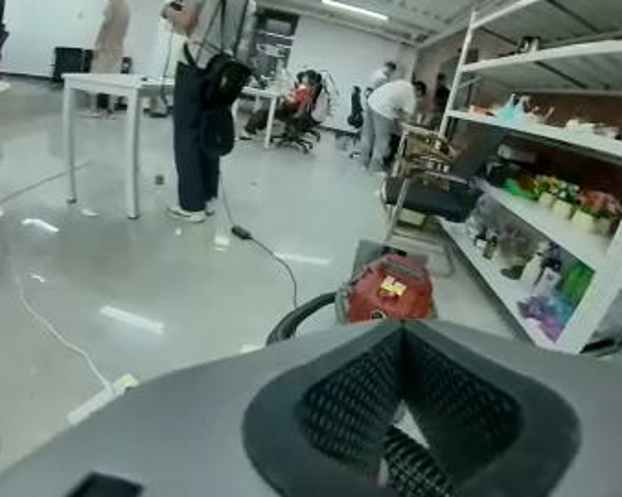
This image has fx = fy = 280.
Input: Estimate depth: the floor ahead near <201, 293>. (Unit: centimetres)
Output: The distance between the lens and the floor ahead near <201, 293> is 129.6 centimetres.
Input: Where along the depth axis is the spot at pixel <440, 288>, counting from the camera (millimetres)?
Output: Looking through the camera, the spot at pixel <440, 288> is about 1535 millimetres away.
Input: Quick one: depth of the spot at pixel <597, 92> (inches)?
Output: From where the picture was taken, the spot at pixel <597, 92> is about 38.3 inches away.
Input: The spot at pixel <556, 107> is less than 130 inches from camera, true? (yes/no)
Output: yes
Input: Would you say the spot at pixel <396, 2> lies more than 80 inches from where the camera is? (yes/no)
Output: yes
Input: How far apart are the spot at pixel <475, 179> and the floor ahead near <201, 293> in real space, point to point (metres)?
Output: Measured in 3D, the distance from the spot at pixel <475, 179> to the floor ahead near <201, 293> is 1.707 metres.
